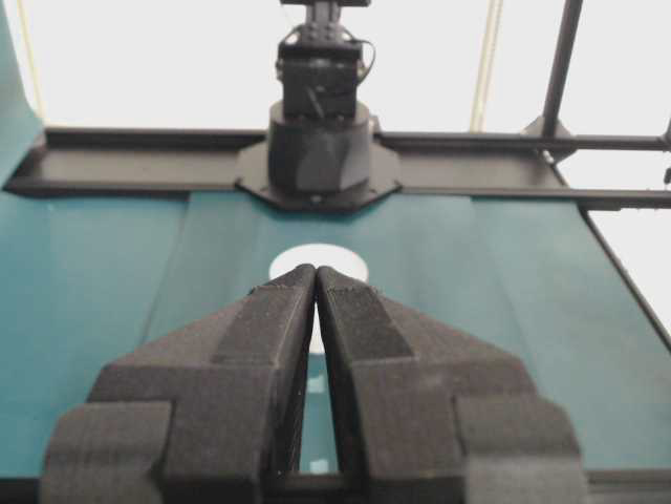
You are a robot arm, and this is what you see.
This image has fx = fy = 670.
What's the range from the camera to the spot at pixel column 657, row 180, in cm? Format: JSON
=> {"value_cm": 84.3}
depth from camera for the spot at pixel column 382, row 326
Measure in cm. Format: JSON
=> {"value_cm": 11.3}
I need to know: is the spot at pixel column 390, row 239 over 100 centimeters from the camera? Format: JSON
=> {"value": false}
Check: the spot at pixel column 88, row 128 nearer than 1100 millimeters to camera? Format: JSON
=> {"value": true}
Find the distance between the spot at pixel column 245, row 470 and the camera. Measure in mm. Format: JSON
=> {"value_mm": 77}
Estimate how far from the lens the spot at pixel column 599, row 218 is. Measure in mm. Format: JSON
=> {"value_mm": 754}
